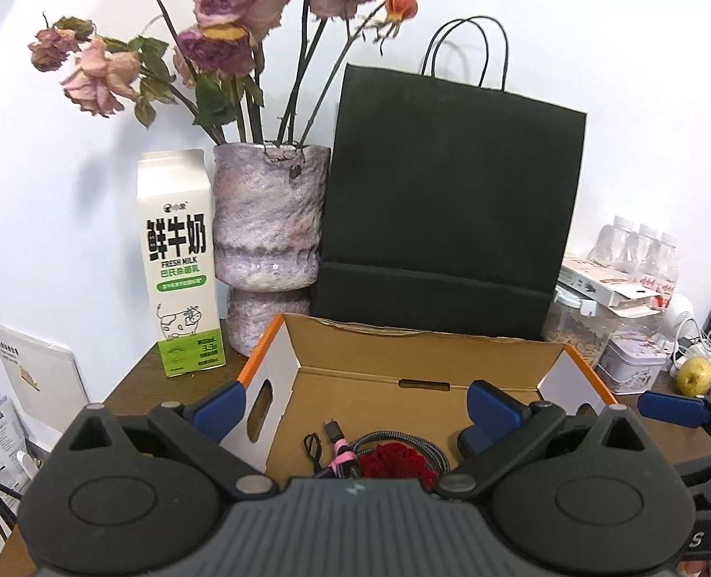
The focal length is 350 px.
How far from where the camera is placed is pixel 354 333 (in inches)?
13.98

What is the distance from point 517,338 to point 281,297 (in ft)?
0.861

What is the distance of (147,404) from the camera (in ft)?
0.948

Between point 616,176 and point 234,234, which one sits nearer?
point 234,234

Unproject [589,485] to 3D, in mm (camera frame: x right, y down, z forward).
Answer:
(46, 38, 48)

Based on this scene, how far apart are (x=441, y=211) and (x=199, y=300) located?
255 mm

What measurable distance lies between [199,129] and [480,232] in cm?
37.8

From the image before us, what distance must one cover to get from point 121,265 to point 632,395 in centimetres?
81.1

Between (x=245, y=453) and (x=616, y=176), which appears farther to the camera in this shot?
(x=616, y=176)

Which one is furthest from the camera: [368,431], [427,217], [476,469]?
[427,217]

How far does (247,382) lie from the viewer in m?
0.246

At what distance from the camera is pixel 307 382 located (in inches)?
14.11

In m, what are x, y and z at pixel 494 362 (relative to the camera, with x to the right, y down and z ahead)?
(0.153, 0.081, 0.355)

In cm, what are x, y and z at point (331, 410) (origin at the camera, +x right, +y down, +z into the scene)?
(-2.3, 11.8, 32.3)

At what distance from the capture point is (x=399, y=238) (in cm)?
33.4

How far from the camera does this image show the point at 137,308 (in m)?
0.505

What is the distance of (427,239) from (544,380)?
0.221 meters

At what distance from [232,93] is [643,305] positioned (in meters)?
0.491

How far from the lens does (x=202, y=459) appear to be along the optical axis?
6.5 centimetres

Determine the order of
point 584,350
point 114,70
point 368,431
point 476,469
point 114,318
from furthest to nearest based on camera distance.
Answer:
point 114,318 > point 584,350 > point 368,431 > point 114,70 > point 476,469

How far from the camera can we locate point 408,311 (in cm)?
35.5

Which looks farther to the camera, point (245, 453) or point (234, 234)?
point (234, 234)

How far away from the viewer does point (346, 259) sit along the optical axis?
0.343m
